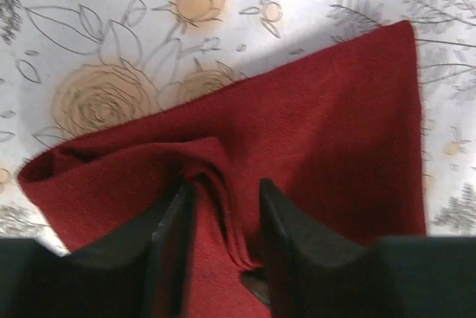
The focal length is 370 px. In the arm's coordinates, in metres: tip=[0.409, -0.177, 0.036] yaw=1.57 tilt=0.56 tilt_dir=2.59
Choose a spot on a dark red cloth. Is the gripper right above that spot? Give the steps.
Dark red cloth: at (311, 126)
Where the gripper would land: (225, 180)
Offset right in the picture ~ 0.041 m
Offset up in the picture ~ 0.016 m
Picture right, in the arm's axes = (cos(yaw), sin(yaw)) = (cos(1.57), sin(1.57)) = (0.001, 1.000)
Picture up, in the arm's axes = (-sin(yaw), cos(yaw)) = (-1.000, 0.001)
Move = offset right * picture right + offset up * picture up = 0.041 * (0.001, 1.000) + 0.016 * (-1.000, 0.001) = (-0.016, 0.041) m
New position = tip + move = (0.409, -0.177) + (-0.016, 0.041) = (0.393, -0.136) m
Length of the move = sqrt((-0.016)**2 + 0.041**2) = 0.044 m
Lined up (within 0.02 m)? 0.044 >= 0.02, so no
